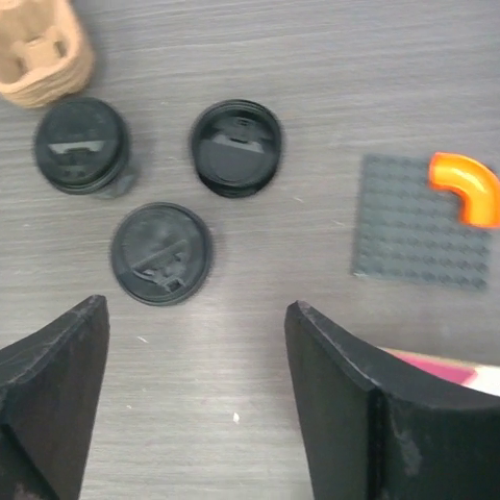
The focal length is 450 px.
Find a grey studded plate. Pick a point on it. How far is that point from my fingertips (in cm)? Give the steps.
Where the fingertips would meet: pixel (195, 310), depth: about 14.9 cm
Grey studded plate: pixel (420, 222), depth: about 45.1 cm
Forward = object depth - fingertip depth = 45.1 - 14.9 = 30.2 cm
Right of the fingertips: about 21.9 cm
Down from the fingertips: about -5.1 cm
Total distance = sqrt(forward^2 + right^2 + down^2) = sqrt(30.2^2 + 21.9^2 + (-5.1)^2) = 37.7 cm
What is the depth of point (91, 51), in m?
0.470
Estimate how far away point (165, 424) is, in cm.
46.3
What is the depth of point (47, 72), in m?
0.437
